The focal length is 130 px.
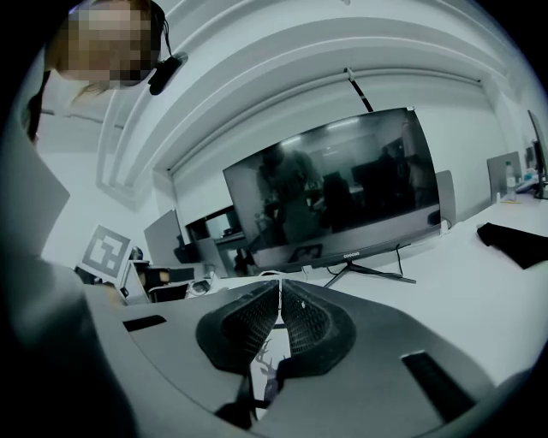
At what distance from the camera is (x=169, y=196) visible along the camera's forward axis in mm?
1033

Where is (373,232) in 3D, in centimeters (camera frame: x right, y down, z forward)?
(25.2, 3.5, 29.7)

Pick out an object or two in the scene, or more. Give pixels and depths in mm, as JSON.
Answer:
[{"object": "monitor", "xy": [342, 193], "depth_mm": 301}]

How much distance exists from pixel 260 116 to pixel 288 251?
0.880 m

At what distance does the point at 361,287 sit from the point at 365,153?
0.370 m

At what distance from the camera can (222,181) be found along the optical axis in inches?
35.31

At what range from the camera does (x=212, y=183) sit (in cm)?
92.7

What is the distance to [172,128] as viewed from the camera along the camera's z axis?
75.9cm

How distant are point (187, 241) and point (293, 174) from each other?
1.265 m

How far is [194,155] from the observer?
0.951 metres

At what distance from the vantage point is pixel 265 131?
0.741 m

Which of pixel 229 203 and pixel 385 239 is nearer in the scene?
pixel 385 239

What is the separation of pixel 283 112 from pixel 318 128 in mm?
607

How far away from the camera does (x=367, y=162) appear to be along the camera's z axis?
267 mm

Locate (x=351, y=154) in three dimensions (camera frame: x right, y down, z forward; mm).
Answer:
(180, -160, 275)

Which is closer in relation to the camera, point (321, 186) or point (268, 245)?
point (321, 186)

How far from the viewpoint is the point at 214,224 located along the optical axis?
1.091 meters

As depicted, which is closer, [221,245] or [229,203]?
[229,203]
